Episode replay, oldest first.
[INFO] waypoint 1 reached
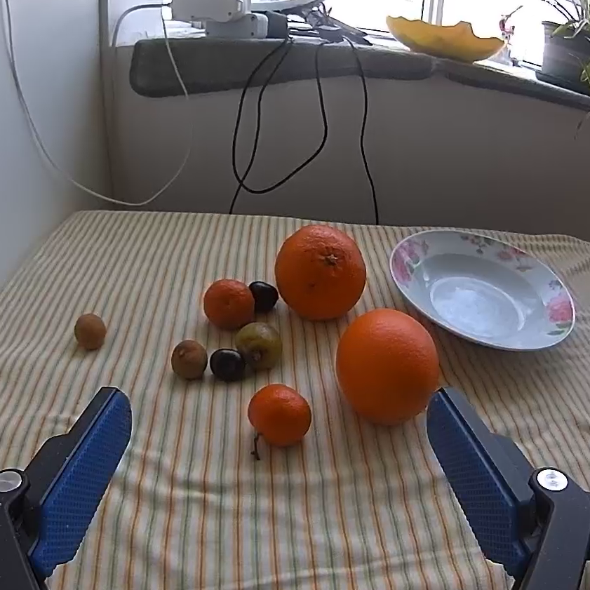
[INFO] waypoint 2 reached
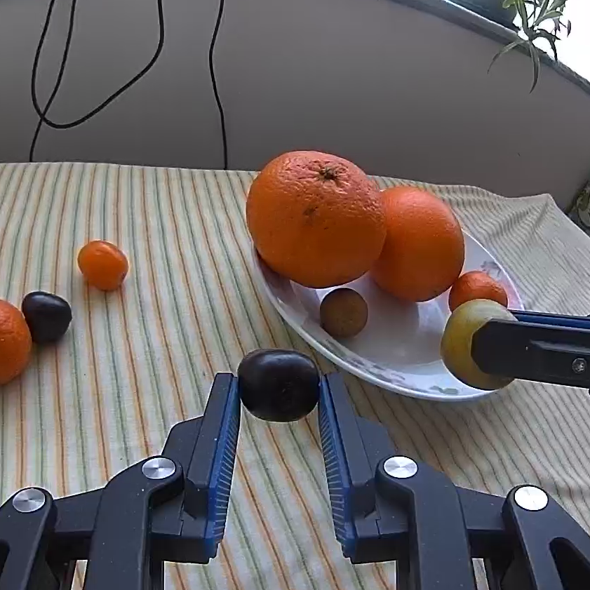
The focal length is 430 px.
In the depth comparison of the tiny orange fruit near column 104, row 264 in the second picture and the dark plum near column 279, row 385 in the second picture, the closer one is the dark plum.
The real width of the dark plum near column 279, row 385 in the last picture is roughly 22mm.
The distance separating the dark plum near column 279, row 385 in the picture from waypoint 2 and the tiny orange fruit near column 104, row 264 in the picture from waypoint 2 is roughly 139mm.
